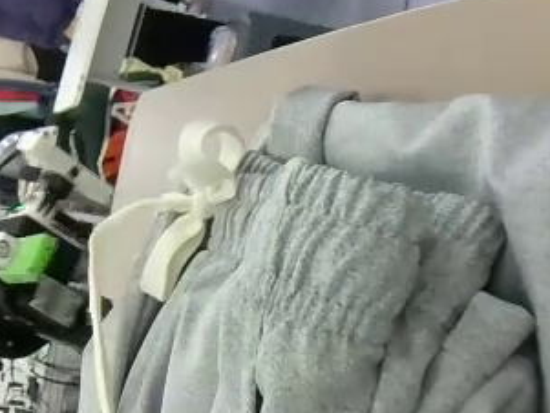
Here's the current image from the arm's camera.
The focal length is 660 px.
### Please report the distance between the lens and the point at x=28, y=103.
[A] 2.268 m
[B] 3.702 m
B

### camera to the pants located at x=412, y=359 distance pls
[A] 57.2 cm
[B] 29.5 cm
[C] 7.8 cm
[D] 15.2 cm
D

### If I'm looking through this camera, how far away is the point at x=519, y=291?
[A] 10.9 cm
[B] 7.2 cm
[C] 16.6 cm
C

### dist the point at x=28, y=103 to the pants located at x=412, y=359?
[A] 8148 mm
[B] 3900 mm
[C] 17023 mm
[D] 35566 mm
B

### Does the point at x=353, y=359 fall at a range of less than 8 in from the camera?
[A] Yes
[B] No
A

